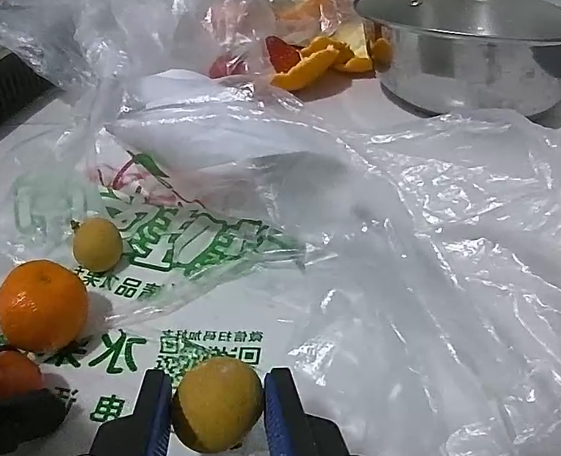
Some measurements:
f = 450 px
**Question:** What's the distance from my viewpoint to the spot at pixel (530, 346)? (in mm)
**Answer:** 118 mm.

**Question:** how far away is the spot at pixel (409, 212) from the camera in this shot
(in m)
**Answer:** 0.147 m.

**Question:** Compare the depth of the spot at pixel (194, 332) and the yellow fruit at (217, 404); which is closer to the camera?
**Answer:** The yellow fruit at (217, 404).

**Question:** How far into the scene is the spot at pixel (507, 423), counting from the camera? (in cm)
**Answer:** 11.1 cm.

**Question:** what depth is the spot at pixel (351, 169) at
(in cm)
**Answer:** 16.1 cm.

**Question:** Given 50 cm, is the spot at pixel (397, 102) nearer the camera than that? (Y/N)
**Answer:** Y.

